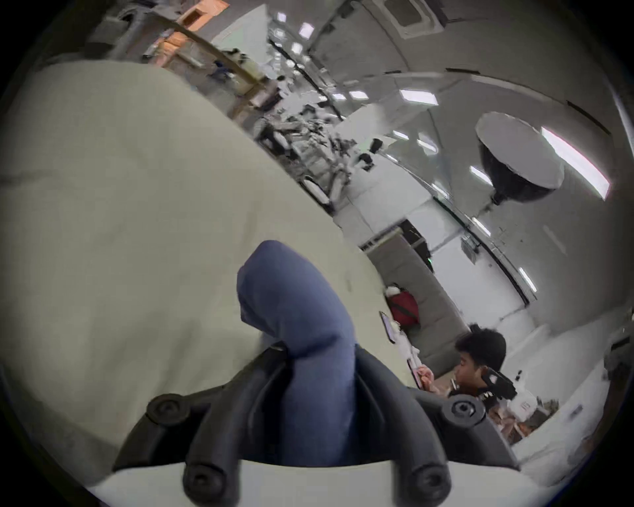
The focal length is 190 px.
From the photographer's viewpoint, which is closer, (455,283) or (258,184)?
(258,184)

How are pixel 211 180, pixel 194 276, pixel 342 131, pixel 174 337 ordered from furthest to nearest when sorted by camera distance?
pixel 342 131 → pixel 211 180 → pixel 194 276 → pixel 174 337

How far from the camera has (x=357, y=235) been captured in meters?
3.239

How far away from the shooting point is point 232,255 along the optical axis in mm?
288

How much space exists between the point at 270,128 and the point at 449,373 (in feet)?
13.438

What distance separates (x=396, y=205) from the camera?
9.740ft

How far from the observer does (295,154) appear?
4.371 meters

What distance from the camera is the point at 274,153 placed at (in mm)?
3332

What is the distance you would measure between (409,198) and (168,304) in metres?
3.348

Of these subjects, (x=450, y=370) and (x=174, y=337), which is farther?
(x=450, y=370)

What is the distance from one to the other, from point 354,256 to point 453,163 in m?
7.888

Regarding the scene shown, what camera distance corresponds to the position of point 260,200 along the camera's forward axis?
20.04 inches

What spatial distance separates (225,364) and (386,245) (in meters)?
1.476

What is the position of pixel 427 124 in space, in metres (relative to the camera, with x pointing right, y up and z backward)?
(4.246, 5.004, -5.307)

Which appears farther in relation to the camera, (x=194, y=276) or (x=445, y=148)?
(x=445, y=148)

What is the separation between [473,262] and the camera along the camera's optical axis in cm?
551.9

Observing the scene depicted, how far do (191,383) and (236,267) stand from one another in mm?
186

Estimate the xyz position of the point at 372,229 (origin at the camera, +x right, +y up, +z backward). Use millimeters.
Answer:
(938, 415, -3095)

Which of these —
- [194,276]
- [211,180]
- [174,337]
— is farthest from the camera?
[211,180]

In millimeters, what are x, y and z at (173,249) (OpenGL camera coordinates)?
(-185, 7, -197)

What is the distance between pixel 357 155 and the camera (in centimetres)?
242.9

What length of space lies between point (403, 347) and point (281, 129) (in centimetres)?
391.8

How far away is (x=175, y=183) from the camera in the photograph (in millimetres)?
252
